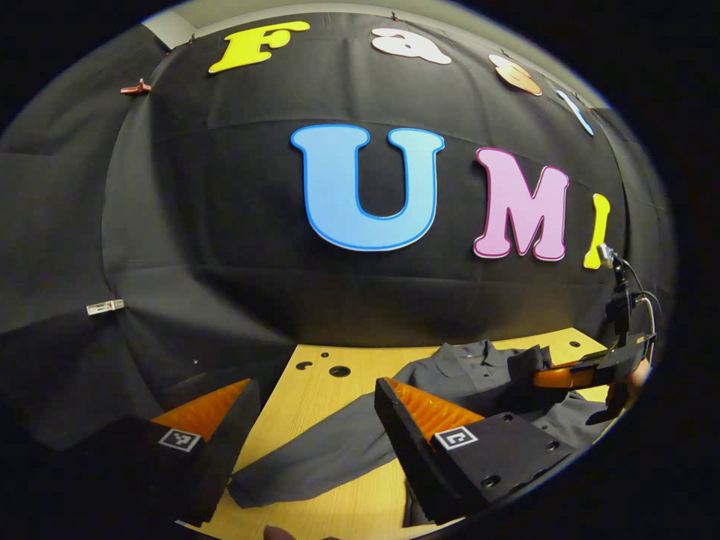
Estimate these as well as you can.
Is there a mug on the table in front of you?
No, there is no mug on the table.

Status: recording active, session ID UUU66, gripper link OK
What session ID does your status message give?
The session ID is UUU66.

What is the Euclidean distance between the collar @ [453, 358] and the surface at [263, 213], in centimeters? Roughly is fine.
66

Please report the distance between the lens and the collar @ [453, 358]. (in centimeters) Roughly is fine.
62

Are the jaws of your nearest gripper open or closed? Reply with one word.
Open

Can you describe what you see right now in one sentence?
A dark long-sleeved shirt lies on a pale wooden table between gripper jaws, with another gripper at the right and colourful letters on a black curtain behind.

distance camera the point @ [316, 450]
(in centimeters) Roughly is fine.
30

